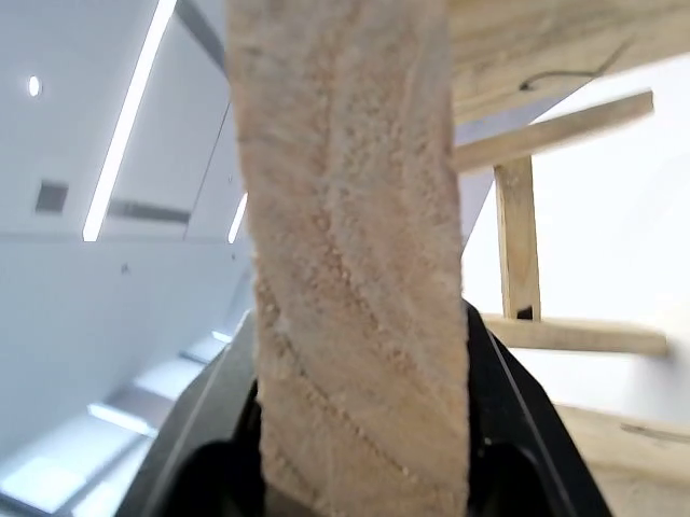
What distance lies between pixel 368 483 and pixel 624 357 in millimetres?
307

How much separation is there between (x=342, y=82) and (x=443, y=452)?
0.216 ft

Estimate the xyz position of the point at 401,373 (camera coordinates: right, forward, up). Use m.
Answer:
(0.008, 0.057, -0.017)

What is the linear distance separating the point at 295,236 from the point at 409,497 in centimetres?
4.9

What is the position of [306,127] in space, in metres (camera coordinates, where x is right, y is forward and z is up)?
(-0.009, 0.056, 0.025)

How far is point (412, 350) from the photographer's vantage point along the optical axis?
57 millimetres

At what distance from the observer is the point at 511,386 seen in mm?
64

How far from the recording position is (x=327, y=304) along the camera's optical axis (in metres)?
0.06

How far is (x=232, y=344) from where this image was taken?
7.2 centimetres

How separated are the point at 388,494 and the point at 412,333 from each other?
0.092 feet

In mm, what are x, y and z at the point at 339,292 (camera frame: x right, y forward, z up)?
(-3, 57, -3)

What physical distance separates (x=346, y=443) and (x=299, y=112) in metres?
0.06

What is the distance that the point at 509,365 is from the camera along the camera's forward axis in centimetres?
6.9

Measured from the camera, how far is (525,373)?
0.07 metres

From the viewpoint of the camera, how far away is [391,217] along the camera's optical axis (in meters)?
0.06

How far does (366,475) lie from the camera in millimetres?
56

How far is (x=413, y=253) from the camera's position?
0.188 feet

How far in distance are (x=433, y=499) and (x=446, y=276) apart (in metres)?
0.04
